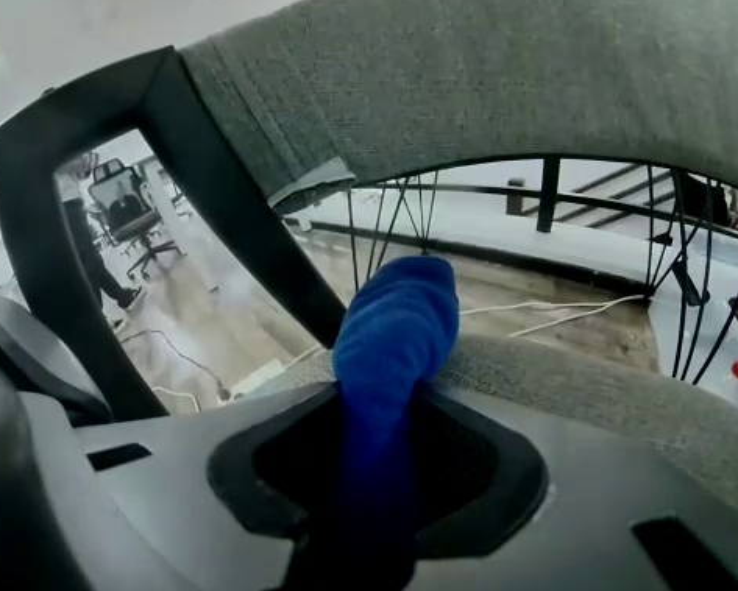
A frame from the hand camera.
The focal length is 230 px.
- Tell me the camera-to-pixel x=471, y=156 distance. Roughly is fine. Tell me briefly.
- That's 13 cm.
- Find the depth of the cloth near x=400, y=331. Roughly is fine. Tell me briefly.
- 11 cm or so.
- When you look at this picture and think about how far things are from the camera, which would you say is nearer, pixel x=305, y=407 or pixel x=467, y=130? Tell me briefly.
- Pixel x=305, y=407, by the look of it.
